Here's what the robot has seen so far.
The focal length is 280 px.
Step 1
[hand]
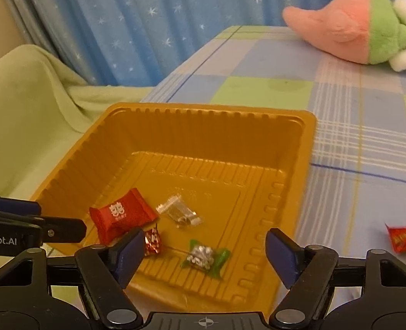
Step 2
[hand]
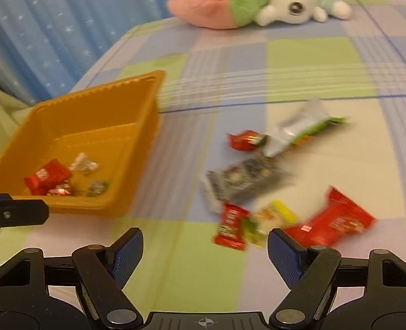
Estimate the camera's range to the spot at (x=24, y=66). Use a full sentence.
From where the picture was taken, the spot at (x=24, y=66) is about 41.6 inches away.
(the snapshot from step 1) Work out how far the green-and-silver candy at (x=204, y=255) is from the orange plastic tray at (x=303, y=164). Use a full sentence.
The vector from the green-and-silver candy at (x=204, y=255) to the orange plastic tray at (x=303, y=164) has a length of 4.6 inches.
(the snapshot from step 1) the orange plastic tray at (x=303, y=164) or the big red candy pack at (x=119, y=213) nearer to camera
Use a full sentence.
Between the orange plastic tray at (x=303, y=164) and the big red candy pack at (x=119, y=213), the one that comes first in depth is the orange plastic tray.
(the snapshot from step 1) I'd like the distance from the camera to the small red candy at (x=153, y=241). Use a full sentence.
The range from the camera to the small red candy at (x=153, y=241) is 10.7 inches.
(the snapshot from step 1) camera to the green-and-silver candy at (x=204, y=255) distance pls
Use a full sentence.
The range from the camera to the green-and-silver candy at (x=204, y=255) is 9.8 inches.
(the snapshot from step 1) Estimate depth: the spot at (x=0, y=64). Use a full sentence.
The spot at (x=0, y=64) has a depth from the camera of 36.4 inches.
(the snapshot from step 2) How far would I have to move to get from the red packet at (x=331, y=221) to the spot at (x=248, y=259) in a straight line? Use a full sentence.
Going straight from the red packet at (x=331, y=221) to the spot at (x=248, y=259) covers 3.1 inches.
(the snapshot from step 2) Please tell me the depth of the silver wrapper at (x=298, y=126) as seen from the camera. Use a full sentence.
The scene depth at the silver wrapper at (x=298, y=126) is 11.3 inches.
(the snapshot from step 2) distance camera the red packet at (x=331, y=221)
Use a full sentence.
From the look of it, the red packet at (x=331, y=221) is 8.2 inches from the camera.
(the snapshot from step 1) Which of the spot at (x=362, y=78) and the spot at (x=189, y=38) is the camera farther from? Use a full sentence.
Checking the spot at (x=362, y=78) against the spot at (x=189, y=38), the farther from the camera turns out to be the spot at (x=189, y=38).
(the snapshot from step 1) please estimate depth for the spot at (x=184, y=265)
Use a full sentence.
The distance from the camera to the spot at (x=184, y=265) is 10.3 inches.
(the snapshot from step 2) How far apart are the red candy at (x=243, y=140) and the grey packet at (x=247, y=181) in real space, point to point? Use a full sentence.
Between the red candy at (x=243, y=140) and the grey packet at (x=247, y=181), the distance is 2.2 inches.
